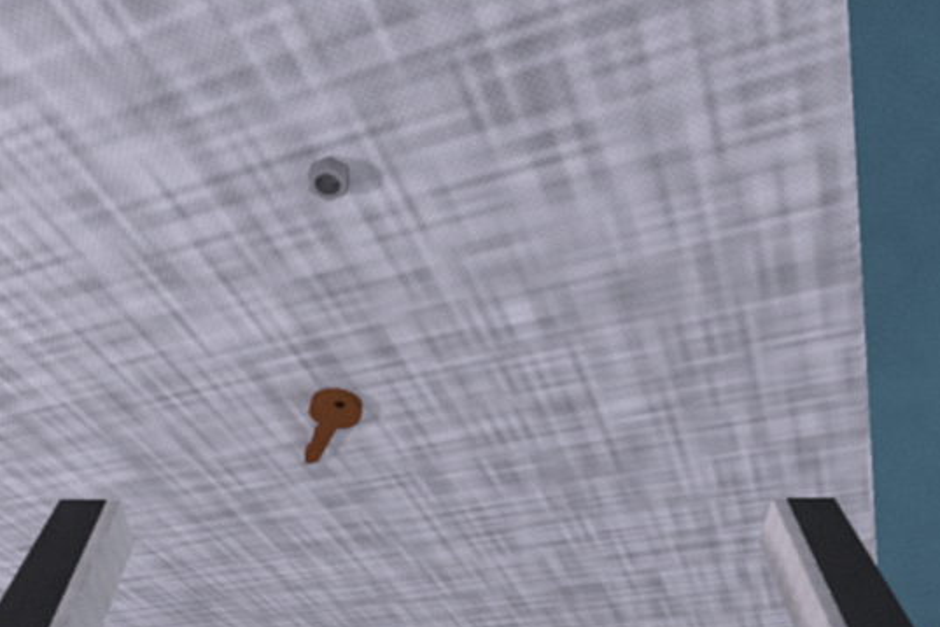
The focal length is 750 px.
- What left-right and up-down translation of the end effector aligns it with the nut at (324,186), leaving depth alone? Answer in cm. Reply in plain English.
- That's 3.1 cm to the left and 1.1 cm up.
- State whether the spot at (223,81) appears left or right of the gripper. Reply in plain English.
- Easy: left.
- Looking at this frame, how far are the fingertips from the key at (331,417)? Answer in cm. Reply in plain English.
- The gap is 14.1 cm.
- How much space is there between your fingertips and the spot at (156,472)? Answer in cm. Reply in plain English.
- 20.9 cm in a straight line.
